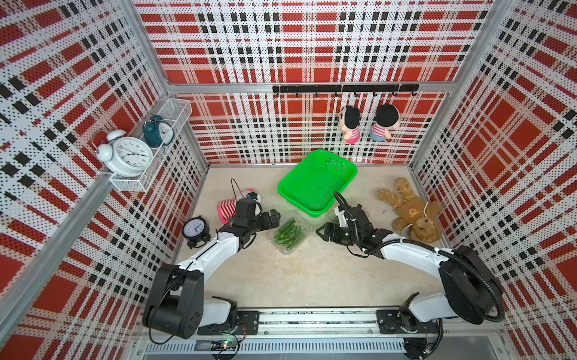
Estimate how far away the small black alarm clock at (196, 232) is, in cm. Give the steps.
Real size ≈ 11.3 cm
Opposite edges: (183, 236), (209, 228)
Size in the image = √((209 − 183)² + (236 − 228)²) = 27 px
Focal length ≈ 220 px
Distance from the camera = focal length × real size / size in the image = 220 × 11.3 / 27 = 92.1 cm
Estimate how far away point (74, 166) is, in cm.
55.3
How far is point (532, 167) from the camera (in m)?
0.636
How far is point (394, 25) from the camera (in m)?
0.764
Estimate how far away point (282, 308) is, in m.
0.797
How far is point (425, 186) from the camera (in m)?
1.189
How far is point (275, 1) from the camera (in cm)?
71.1
